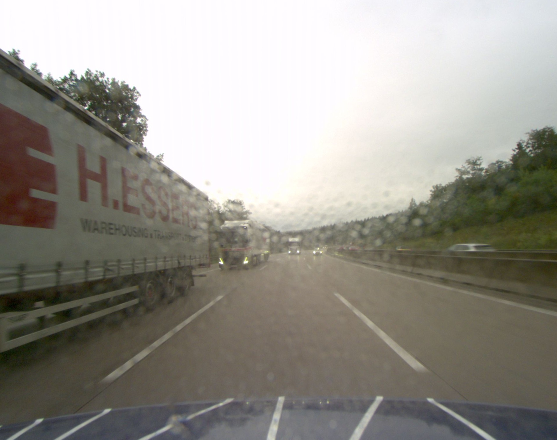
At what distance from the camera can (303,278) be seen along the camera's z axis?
15.3 m

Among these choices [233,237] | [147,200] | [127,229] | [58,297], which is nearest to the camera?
[58,297]

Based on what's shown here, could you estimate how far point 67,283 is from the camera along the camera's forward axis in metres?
4.38

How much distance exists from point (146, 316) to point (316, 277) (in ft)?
33.1

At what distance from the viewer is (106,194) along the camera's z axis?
18.4 ft

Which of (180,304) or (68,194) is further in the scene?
(180,304)

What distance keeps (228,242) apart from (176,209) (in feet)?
47.2

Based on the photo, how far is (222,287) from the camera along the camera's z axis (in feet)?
41.0

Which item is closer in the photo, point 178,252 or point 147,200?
point 147,200

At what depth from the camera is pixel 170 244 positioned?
848cm

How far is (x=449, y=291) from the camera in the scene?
9919 millimetres

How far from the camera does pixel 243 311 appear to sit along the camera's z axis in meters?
7.56

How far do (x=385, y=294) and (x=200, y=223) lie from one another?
7441 mm

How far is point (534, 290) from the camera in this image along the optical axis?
7726 mm

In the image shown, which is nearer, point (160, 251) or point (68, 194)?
point (68, 194)

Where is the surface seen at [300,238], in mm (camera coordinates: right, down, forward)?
(5455, 4950, 71890)

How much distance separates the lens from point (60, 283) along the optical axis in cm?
422

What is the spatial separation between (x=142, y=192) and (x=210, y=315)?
11.3 feet

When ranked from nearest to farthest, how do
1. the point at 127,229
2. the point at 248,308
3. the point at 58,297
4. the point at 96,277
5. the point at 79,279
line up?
the point at 58,297 → the point at 79,279 → the point at 96,277 → the point at 127,229 → the point at 248,308

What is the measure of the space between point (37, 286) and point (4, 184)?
133 cm

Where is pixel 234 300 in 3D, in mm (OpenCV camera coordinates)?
(-1433, 2653, 9252)

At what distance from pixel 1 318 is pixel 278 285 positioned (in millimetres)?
9881

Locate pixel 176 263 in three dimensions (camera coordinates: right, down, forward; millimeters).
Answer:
(-3116, 1361, 8791)
